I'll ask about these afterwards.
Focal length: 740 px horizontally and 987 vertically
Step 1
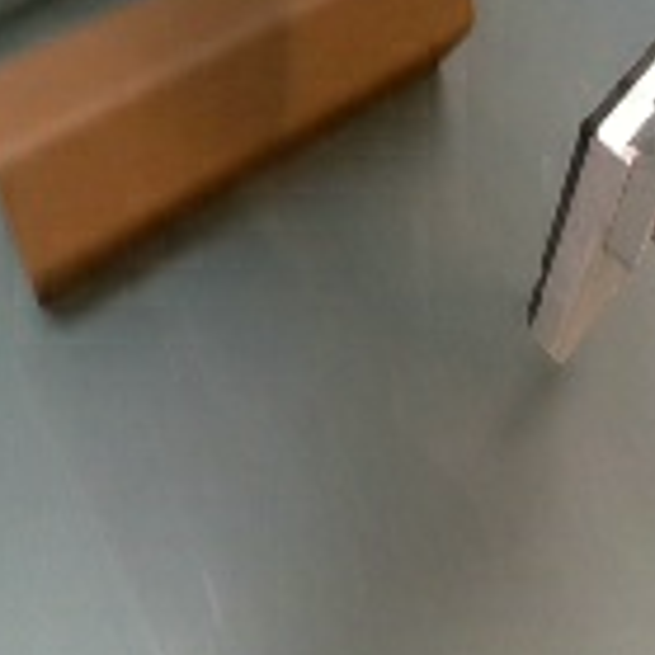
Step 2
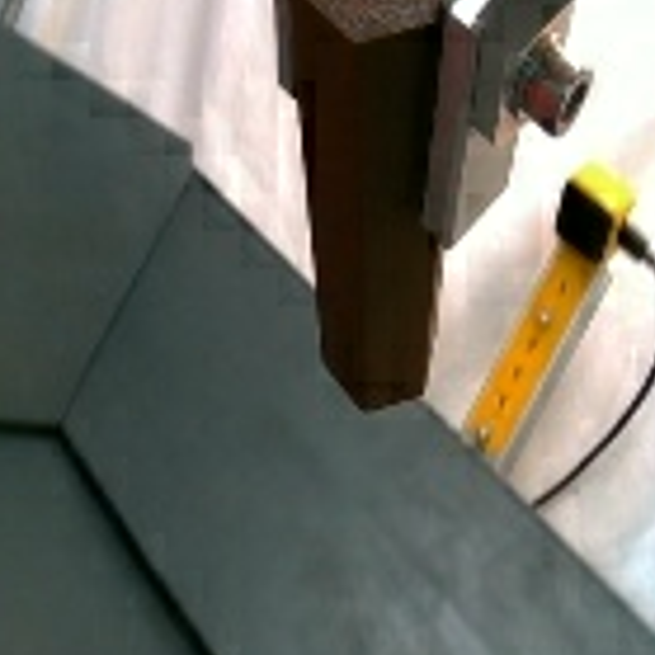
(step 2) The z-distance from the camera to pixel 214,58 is 79.9 cm.
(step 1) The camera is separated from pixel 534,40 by 17.9 cm.
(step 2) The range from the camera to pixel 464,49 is 10.7 cm.
